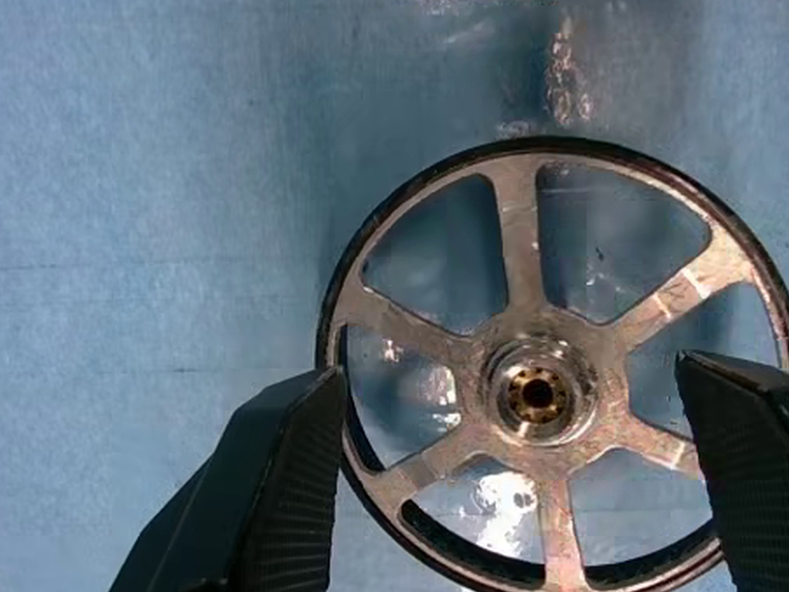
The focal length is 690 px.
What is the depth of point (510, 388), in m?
0.114
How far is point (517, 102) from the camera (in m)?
0.127
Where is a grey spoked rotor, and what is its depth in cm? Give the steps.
Location: (542, 385)
Edges: (455, 578), (642, 155)
Apparent size = √((642 − 455)² + (578 − 155)²) = 462 px
Real size ≈ 8.3 cm
Distance = focal length × real size / apparent size = 690 × 8.3 / 462 = 12.4 cm
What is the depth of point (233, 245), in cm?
14.1
